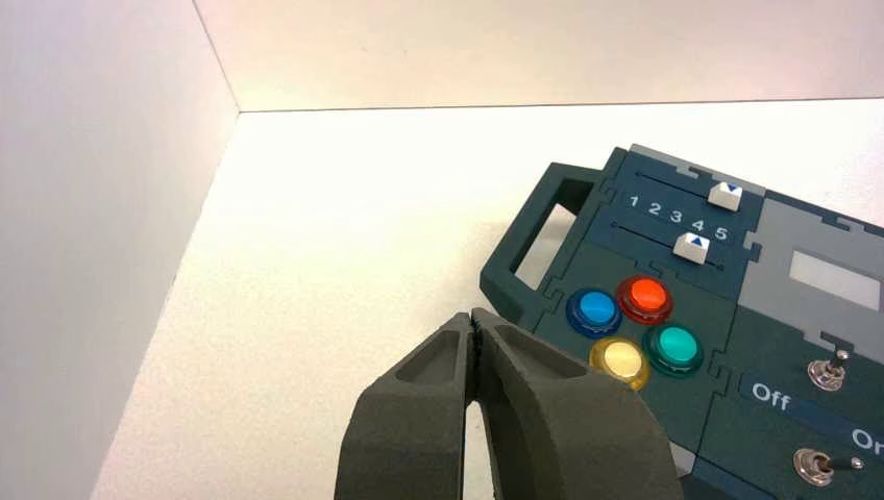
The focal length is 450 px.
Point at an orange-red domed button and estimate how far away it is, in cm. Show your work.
Pixel: (642, 294)
Opposite edges: (618, 291), (670, 308)
Apparent size = √((670 - 618)² + (308 - 291)²) = 55 px
Physical size ≈ 3.2 cm
Distance from the camera = focal length × physical size / apparent size = 450 × 3.2 / 55 = 26.2 cm
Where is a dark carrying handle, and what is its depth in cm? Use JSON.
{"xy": [566, 182], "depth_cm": 34.2}
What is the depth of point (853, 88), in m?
0.49
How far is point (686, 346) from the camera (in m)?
0.25
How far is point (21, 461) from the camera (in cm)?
26.2
